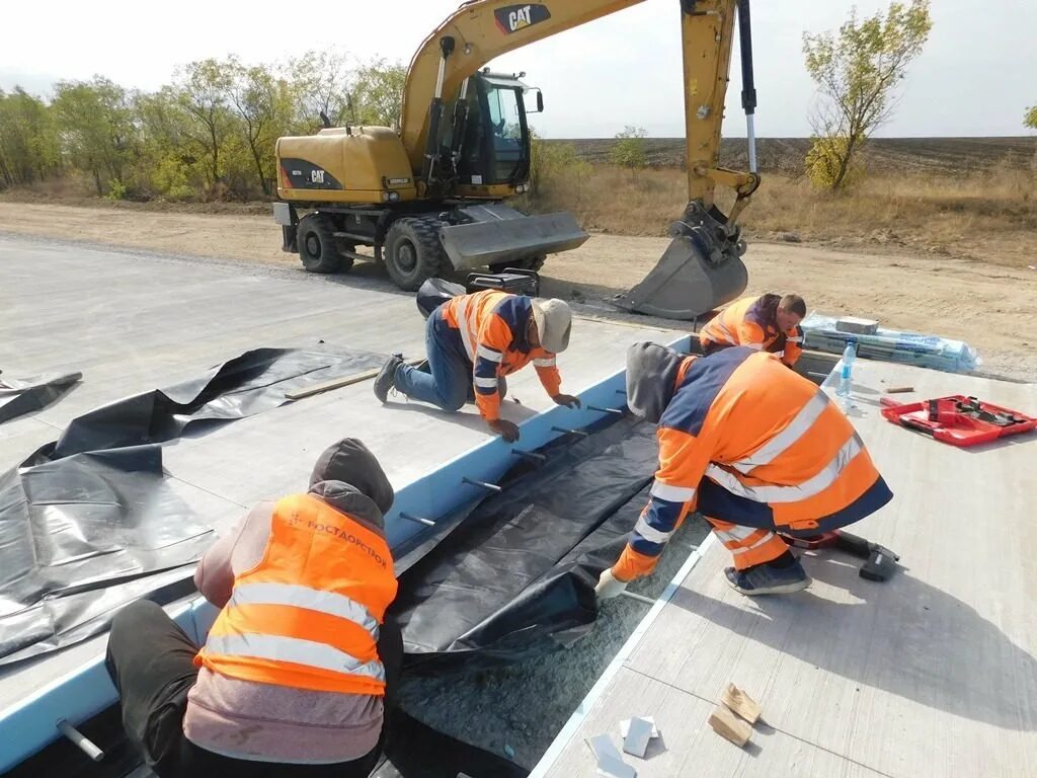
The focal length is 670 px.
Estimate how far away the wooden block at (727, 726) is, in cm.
176.2
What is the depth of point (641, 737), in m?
1.74
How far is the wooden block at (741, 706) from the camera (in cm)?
183.1
